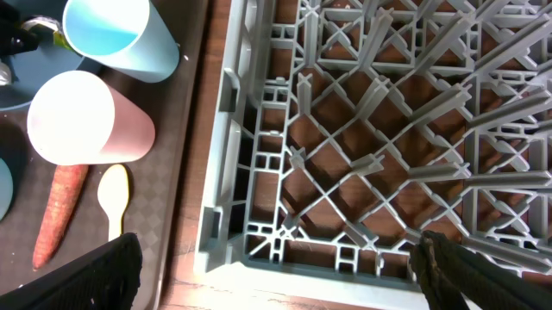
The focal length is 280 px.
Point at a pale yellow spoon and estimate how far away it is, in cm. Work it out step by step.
Location: (114, 183)
Edges: (99, 202), (128, 202)
Size in pixels = 128 - 99 = 29 px
Physical size ≈ 3.1 cm
Distance from the camera = focal length · physical size / size in pixels = 280 · 3.1 / 29 = 29.9 cm
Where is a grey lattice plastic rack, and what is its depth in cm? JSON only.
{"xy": [244, 248], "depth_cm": 26.5}
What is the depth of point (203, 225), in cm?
18.7
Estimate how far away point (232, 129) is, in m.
0.215
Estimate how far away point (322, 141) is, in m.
0.283
